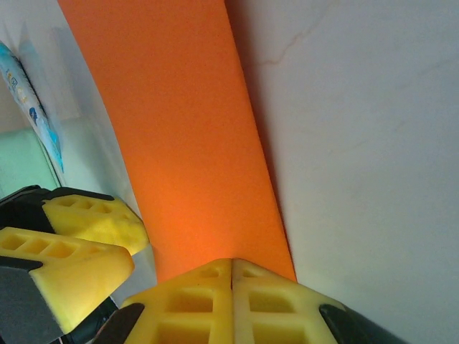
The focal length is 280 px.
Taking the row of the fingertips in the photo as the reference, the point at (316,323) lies below it.
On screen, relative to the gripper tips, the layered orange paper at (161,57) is higher.
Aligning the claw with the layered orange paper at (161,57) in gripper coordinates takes 0.021m left and 0.065m up.
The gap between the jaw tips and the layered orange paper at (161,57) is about 0.071m.
